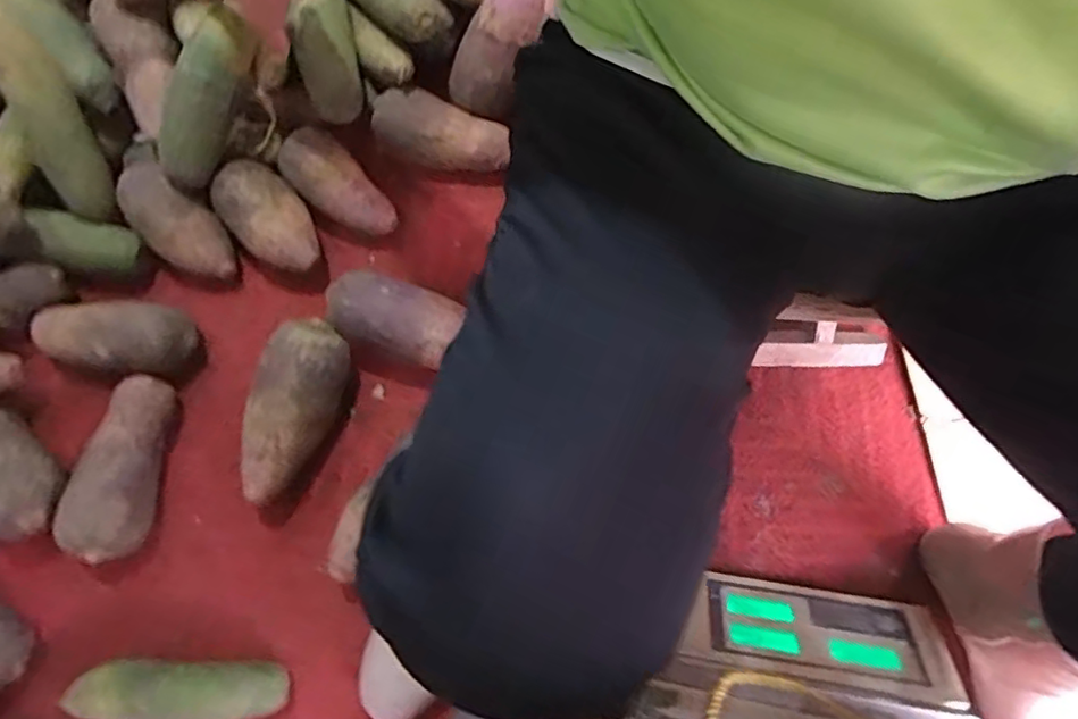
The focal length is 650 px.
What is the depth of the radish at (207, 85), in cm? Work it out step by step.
Edges: (233, 11), (172, 183)
Physical span ≈ 17.5 cm
Span in the image = √((233 − 172)² + (183 − 11)²) = 182 px
Depth = focal length × physical span / span in the image = 650 × 17.5 / 182 = 62.5 cm
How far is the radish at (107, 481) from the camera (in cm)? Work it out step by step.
Edges: (163, 380), (84, 563)
Physical span ≈ 18.3 cm
Span in the image = √((163 − 84)² + (563 − 380)²) = 199 px
Depth = focal length × physical span / span in the image = 650 × 18.3 / 199 = 59.8 cm
